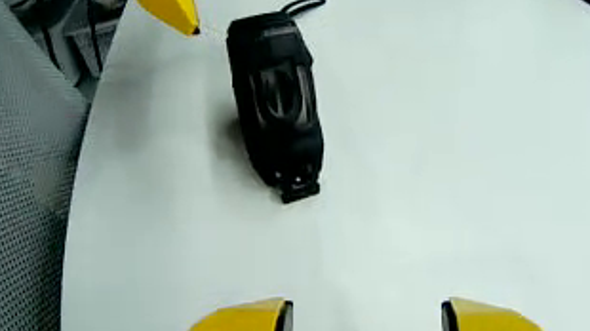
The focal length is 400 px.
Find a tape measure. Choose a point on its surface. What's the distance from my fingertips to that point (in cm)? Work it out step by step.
Where the fingertips would meet: pixel (365, 298), depth ≈ 12.5 cm
Tape measure: pixel (276, 103), depth ≈ 21.9 cm
Forward = object depth - fingertip depth = 21.9 - 12.5 = 9.4 cm
Right of the fingertips ≈ -4.6 cm
Down from the fingertips ≈ -6.7 cm
Total distance = √(forward² + right² + down²) = √(9.4² + (-4.6)² + (-6.7)²) = 12.4 cm
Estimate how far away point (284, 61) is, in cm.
22.0
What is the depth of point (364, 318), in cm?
18.3
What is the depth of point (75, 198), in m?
0.23
